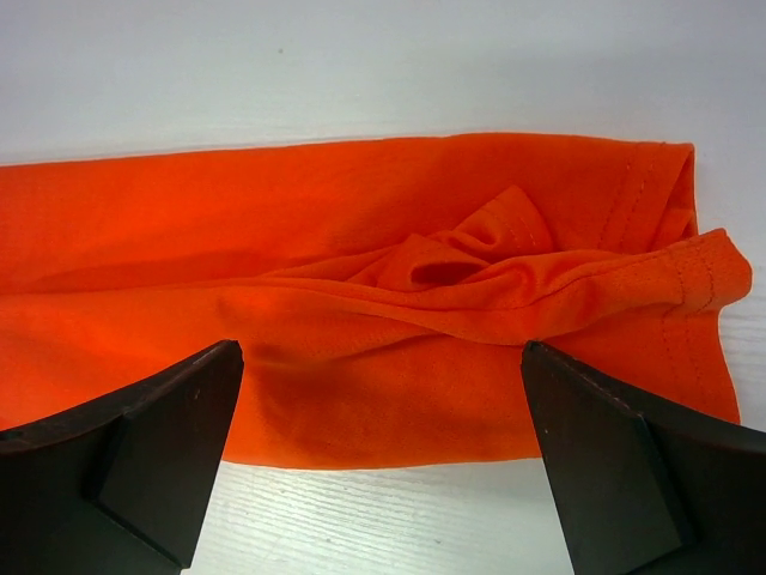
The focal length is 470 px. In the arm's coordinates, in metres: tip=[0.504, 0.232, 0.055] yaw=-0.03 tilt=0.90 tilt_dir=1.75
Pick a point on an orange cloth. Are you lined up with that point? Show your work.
Orange cloth: at (381, 274)
Going straight down, the gripper lands at: (381, 350)
Gap right in the picture ~ -0.002 m
Gap up in the picture ~ 0.025 m
Picture right, in the arm's axes = (cos(yaw), sin(yaw)) = (cos(-0.03), sin(-0.03)) = (1.000, -0.030)
Picture up, in the arm's axes = (-sin(yaw), cos(yaw)) = (0.030, 1.000)
Move = gap right * picture right + gap up * picture up = -0.002 * (1.000, -0.030) + 0.025 * (0.030, 1.000) = (-0.001, 0.025) m
New position = tip + move = (0.504, 0.232) + (-0.001, 0.025) = (0.503, 0.257) m
Length of the move = sqrt((-0.001)**2 + 0.025**2) = 0.025 m
Lined up (within 0.02 m)? 0.025 >= 0.02, so no
